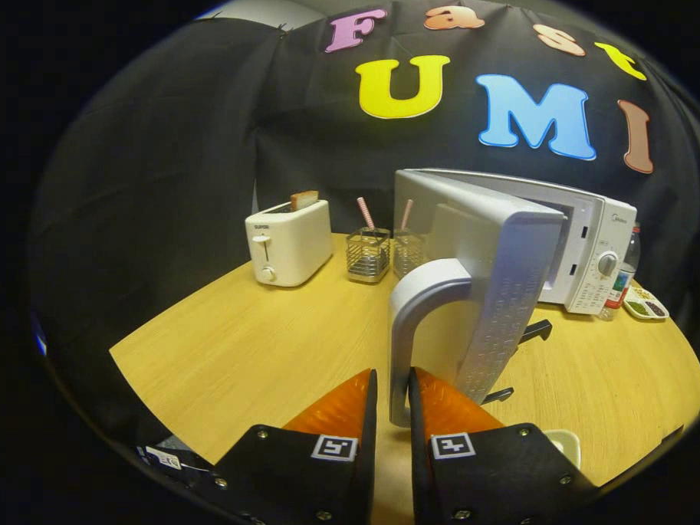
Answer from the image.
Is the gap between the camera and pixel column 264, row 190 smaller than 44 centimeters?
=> no
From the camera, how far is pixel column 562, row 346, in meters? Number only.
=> 0.252
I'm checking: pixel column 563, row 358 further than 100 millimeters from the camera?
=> yes
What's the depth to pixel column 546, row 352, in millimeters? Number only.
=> 252
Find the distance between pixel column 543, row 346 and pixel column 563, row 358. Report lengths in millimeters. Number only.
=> 41
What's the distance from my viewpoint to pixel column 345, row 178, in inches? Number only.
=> 31.2
